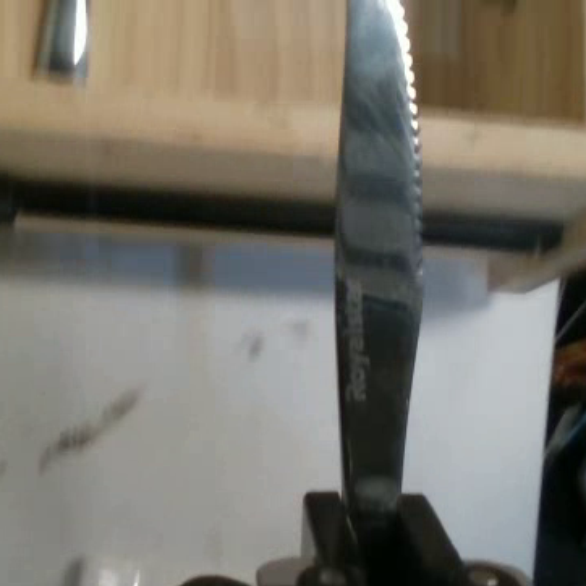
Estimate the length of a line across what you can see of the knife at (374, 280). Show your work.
Physical size ~ 1.4 cm
Edges: (335, 280), (421, 280)
Apparent size = 421 - 335 = 86 px
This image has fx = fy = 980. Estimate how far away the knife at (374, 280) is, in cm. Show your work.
Distance = focal length * physical size / apparent size = 980 * 1.4 / 86 = 16.0 cm
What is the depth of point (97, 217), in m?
0.336
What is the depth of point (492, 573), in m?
0.143
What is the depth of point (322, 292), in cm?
40.1
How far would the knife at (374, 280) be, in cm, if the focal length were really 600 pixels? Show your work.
Distance = focal length * physical size / apparent size = 600 * 1.4 / 86 = 9.8 cm
